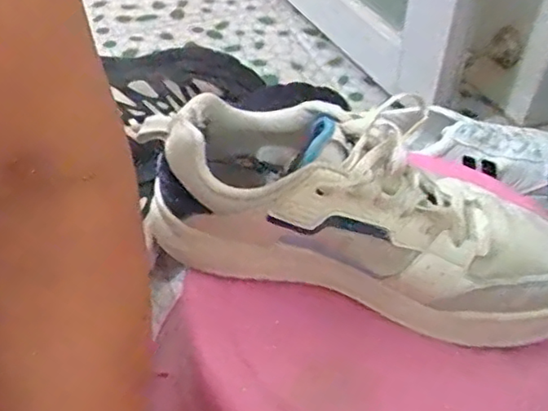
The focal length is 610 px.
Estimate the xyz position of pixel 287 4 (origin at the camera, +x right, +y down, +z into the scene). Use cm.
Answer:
(2.3, -34.6, 105.5)

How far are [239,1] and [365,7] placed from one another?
0.31m

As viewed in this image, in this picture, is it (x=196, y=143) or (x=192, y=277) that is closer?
(x=196, y=143)

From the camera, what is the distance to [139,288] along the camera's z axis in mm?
275

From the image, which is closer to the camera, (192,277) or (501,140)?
(192,277)

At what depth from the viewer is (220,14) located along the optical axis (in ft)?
3.35

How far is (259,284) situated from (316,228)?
0.09m

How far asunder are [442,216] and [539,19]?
1.852ft

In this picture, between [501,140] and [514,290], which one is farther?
[501,140]

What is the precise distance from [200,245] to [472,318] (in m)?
0.18

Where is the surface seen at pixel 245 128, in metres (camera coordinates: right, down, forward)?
(-0.021, -0.055, 0.440)

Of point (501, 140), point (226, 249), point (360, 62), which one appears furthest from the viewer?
point (360, 62)

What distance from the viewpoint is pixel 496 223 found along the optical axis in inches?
16.29

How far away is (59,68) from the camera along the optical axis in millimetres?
215

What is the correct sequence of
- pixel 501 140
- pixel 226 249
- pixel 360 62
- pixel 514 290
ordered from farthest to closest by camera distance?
pixel 360 62
pixel 501 140
pixel 226 249
pixel 514 290

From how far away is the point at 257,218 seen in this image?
0.37m

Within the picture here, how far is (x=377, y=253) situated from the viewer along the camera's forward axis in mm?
381

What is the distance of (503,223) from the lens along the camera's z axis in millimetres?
415

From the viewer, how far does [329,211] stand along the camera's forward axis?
361 mm

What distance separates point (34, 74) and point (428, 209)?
0.25 metres

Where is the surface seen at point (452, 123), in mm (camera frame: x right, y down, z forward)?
(189, -87, 656)

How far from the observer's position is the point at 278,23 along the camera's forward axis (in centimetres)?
101.4

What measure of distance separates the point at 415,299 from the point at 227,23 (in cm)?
72.8
